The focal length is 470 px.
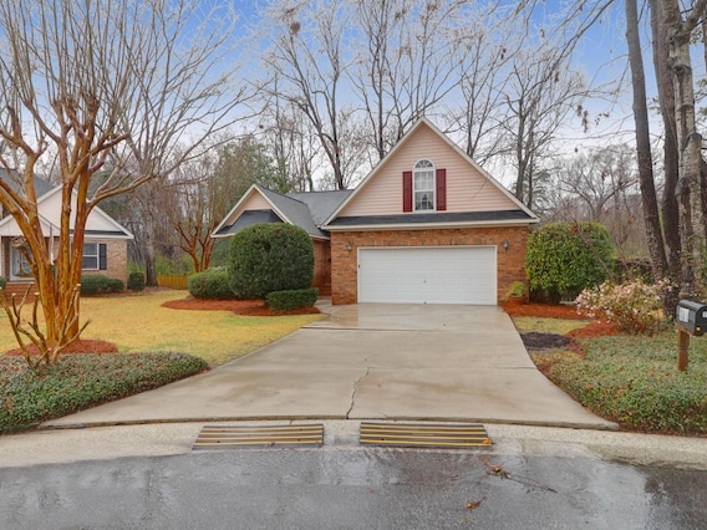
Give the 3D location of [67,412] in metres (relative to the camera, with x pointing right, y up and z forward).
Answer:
(-2.95, -1.52, 4.81)

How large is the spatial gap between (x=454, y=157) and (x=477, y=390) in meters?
10.9

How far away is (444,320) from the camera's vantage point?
11.6 m

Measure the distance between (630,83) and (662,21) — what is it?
4.46ft

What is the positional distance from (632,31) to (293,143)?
23.9 m

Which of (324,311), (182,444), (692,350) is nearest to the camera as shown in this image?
(182,444)

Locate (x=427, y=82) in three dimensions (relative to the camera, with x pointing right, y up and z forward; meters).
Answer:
(4.03, 9.96, 26.02)

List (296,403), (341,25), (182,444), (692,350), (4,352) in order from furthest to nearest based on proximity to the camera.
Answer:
(341,25)
(4,352)
(692,350)
(296,403)
(182,444)

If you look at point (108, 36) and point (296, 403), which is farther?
point (108, 36)

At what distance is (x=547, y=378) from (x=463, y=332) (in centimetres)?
364

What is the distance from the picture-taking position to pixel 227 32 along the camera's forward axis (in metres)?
8.61

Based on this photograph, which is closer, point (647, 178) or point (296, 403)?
point (296, 403)

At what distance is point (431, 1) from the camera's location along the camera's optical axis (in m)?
13.5

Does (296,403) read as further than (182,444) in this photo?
Yes

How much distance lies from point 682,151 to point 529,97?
56.6 ft

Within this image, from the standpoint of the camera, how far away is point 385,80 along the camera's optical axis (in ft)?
86.8

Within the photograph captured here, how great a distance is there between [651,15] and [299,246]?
954 centimetres

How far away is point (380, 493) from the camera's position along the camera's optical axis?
3.24m

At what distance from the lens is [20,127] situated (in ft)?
23.8

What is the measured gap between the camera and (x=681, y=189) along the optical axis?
24.2 ft

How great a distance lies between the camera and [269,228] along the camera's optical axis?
1365 centimetres

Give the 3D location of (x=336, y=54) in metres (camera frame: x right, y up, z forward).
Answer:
(-0.96, 11.84, 26.59)

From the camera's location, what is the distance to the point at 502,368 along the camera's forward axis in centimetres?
663
